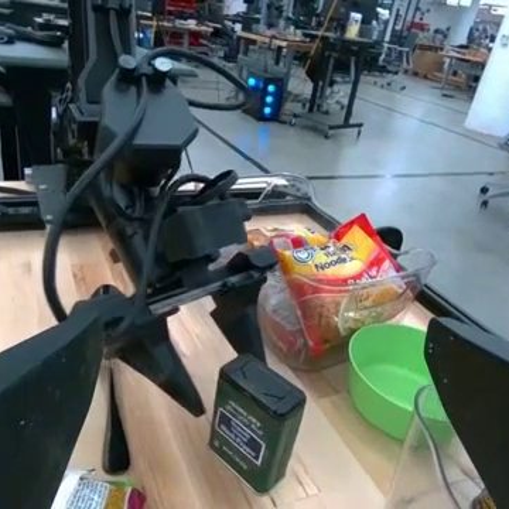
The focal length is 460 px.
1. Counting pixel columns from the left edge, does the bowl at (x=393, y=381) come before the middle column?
no
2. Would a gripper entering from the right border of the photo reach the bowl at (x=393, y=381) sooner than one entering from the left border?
yes
